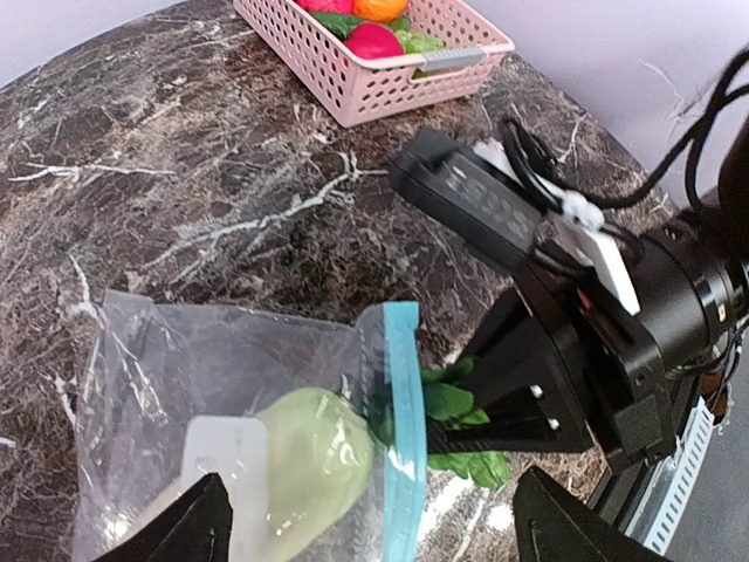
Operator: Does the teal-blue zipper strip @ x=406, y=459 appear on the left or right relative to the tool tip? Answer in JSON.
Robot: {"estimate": "right"}
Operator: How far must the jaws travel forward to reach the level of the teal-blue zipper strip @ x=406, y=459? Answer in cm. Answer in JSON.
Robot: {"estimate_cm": 4.4}
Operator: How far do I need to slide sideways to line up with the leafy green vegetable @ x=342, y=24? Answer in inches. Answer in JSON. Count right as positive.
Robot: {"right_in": -1.0}
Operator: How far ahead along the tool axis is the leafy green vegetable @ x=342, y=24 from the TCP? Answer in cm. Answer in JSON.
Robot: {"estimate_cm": 35.0}
